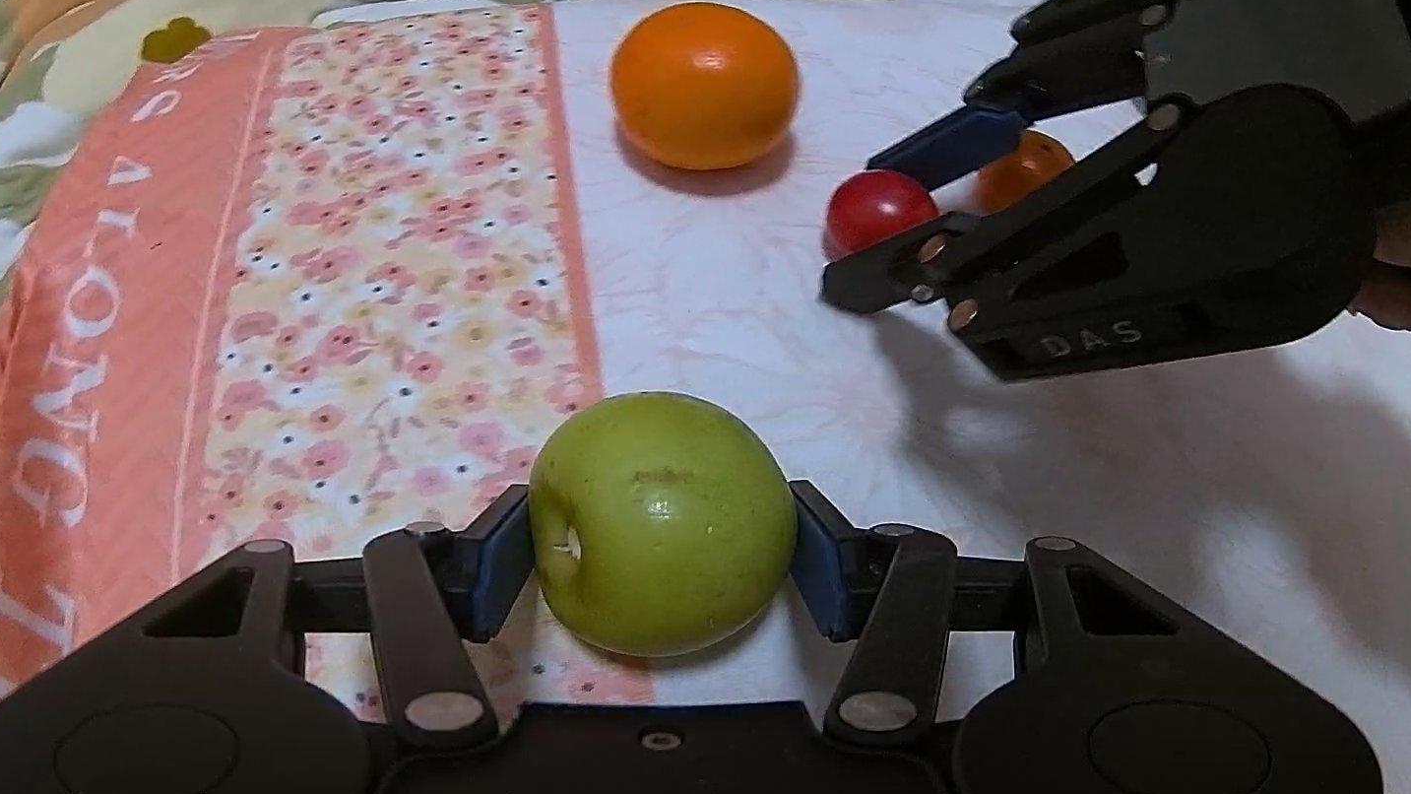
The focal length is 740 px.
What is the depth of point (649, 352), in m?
0.19
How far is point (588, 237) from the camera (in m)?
0.21
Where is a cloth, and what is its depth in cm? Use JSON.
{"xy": [389, 259], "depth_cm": 20.2}
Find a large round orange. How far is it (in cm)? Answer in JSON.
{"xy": [704, 84], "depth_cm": 20.0}
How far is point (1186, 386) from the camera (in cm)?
19.8
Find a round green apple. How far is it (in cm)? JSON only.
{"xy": [662, 522], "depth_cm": 11.8}
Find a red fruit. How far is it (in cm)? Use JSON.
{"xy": [881, 212], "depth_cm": 19.4}
